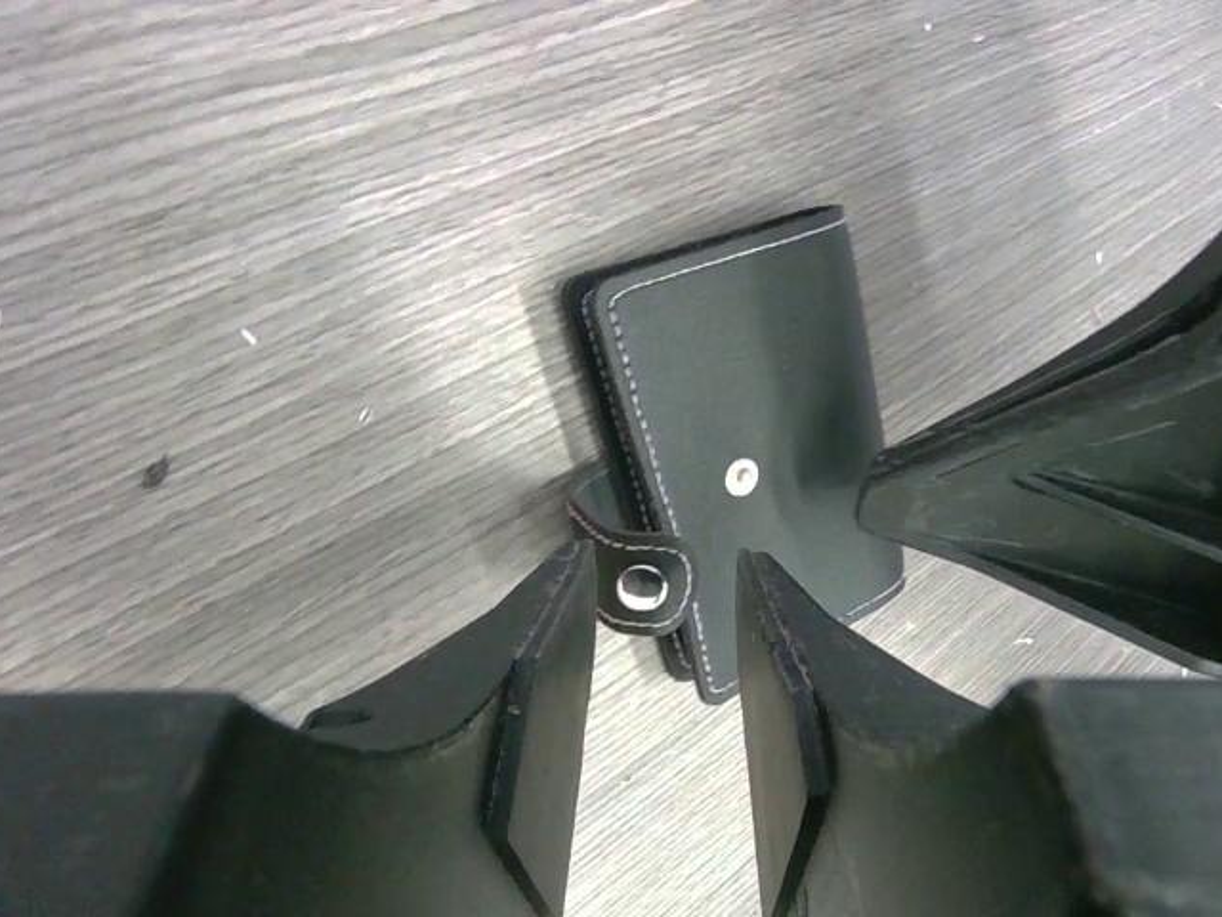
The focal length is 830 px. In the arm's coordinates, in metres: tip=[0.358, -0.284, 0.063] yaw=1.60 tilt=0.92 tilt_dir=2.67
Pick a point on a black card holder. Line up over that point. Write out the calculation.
Black card holder: at (718, 325)
Going straight down, the gripper lands at: (612, 545)
Error right in the image ≈ 0.033 m
Error up in the image ≈ 0.045 m
Image right, in the arm's axes = (cos(yaw), sin(yaw)) = (cos(1.60), sin(1.60)) = (-0.029, 1.000)
Image up, in the arm's axes = (-sin(yaw), cos(yaw)) = (-1.000, -0.029)
Move = error right × image right + error up × image up = 0.033 × (-0.029, 1.000) + 0.045 × (-1.000, -0.029) = (-0.046, 0.032) m
New position = tip + move = (0.358, -0.284) + (-0.046, 0.032) = (0.312, -0.252) m
Length of the move = √((-0.046)² + 0.032²) = 0.056 m
Lined up to begin with (within 0.02 m)? 0.056 ≥ 0.02, so no
